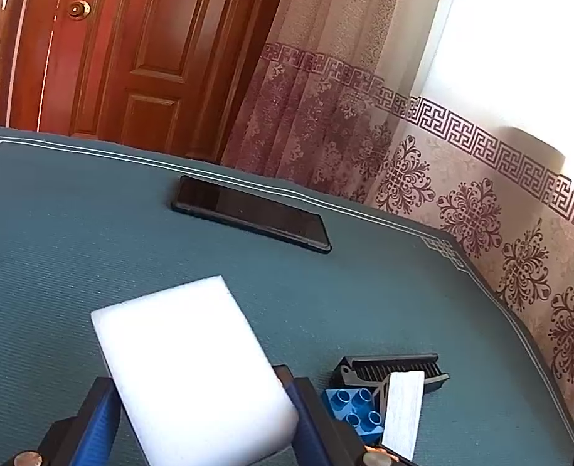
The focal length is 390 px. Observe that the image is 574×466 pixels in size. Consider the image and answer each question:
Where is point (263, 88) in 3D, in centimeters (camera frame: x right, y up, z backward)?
(-4.2, 34.4, -87.1)

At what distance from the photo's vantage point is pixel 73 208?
0.957ft

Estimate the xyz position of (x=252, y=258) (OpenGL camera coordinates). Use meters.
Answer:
(-0.029, -0.022, -0.325)

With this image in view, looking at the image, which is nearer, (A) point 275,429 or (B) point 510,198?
(A) point 275,429

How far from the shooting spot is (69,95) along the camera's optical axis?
106.3 cm

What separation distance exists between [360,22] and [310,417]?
0.797m

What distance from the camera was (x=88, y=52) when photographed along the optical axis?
1020mm

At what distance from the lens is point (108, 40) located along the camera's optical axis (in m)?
1.022

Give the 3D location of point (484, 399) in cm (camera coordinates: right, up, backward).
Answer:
(17.8, -13.1, -27.9)

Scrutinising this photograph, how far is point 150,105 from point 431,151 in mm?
934

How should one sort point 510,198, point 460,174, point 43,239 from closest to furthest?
point 43,239 → point 510,198 → point 460,174

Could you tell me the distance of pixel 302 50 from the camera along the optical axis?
79.5 centimetres

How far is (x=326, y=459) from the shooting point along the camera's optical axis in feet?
0.248

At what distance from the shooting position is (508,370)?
336mm

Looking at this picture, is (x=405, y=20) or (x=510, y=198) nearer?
(x=510, y=198)

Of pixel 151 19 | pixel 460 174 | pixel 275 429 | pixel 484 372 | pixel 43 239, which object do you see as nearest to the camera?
pixel 275 429

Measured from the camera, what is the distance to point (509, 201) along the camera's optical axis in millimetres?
539

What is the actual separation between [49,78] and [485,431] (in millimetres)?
1370

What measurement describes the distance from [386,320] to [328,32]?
2.086ft

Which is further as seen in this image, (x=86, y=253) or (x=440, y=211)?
(x=440, y=211)

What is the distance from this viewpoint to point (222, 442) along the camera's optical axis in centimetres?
9.2

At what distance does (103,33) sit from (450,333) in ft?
3.998

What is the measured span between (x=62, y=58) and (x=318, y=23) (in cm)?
82.4
